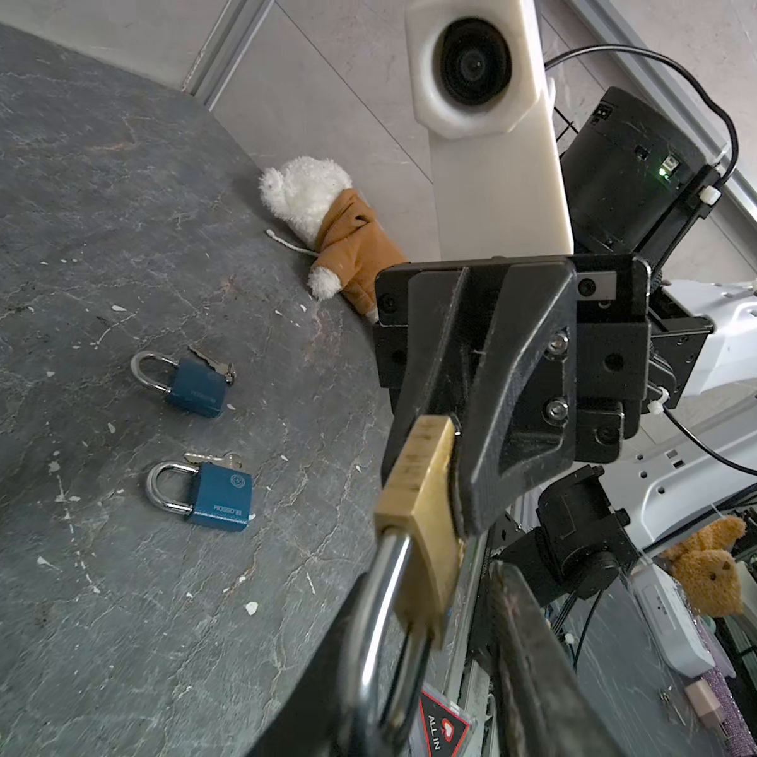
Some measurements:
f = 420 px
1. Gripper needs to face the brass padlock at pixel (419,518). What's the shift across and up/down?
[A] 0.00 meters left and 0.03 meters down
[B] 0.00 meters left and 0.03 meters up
B
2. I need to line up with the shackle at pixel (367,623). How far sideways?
0.01 meters left
